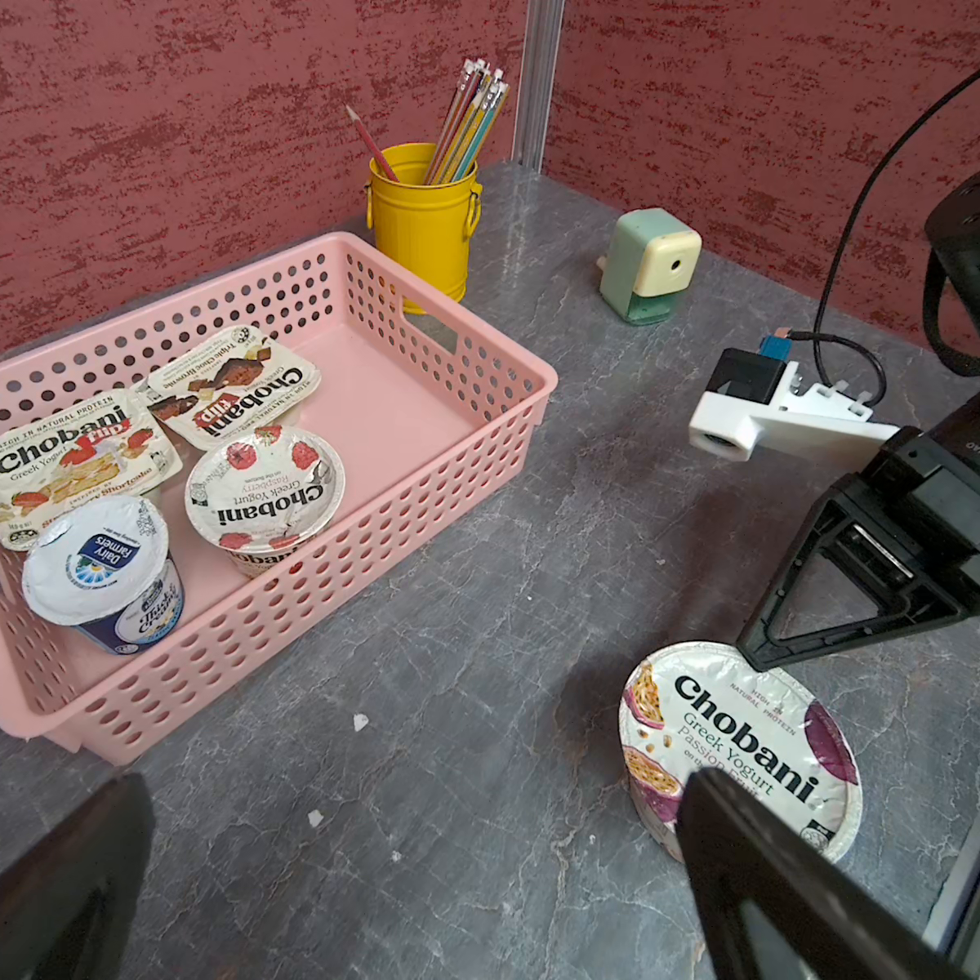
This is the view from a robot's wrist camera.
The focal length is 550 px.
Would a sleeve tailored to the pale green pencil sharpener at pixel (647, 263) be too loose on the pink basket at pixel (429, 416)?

no

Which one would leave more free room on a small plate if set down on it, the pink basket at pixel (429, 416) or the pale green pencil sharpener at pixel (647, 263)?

the pale green pencil sharpener

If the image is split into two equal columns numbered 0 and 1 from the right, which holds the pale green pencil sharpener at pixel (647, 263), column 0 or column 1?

column 0

